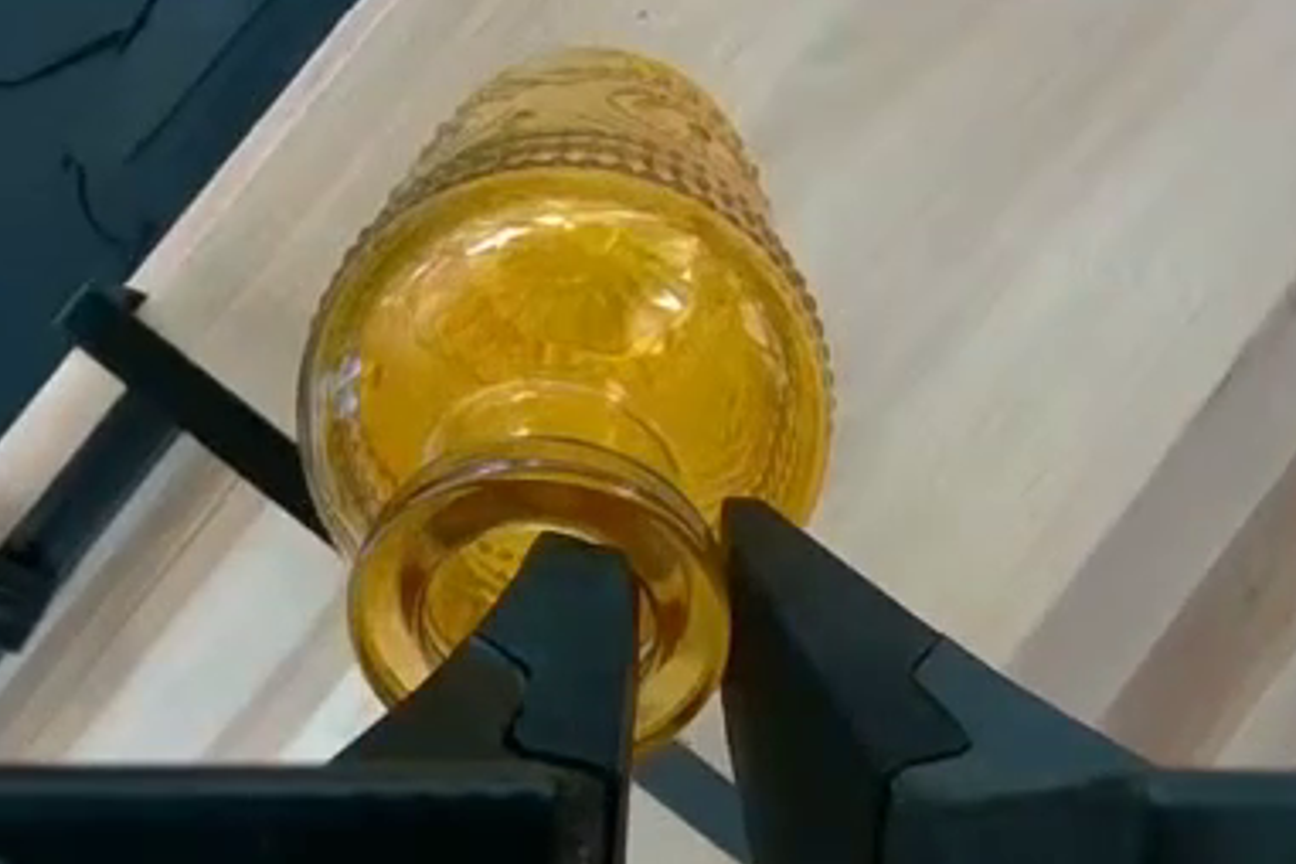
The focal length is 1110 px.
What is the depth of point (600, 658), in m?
0.073
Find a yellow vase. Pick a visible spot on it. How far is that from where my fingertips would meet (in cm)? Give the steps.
Where the fingertips would meet: pixel (687, 552), depth ≈ 11.0 cm
Yellow vase: pixel (566, 369), depth ≈ 11.8 cm
Ahead = object depth - fingertip depth = 11.8 - 11.0 = 0.8 cm
Right of the fingertips ≈ -1.2 cm
Down from the fingertips ≈ -1.8 cm
Straight-line distance = √(ahead² + right² + down²) = √(0.8² + (-1.2)² + (-1.8)²) = 2.3 cm
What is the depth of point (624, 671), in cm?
7.1
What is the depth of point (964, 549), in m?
0.243
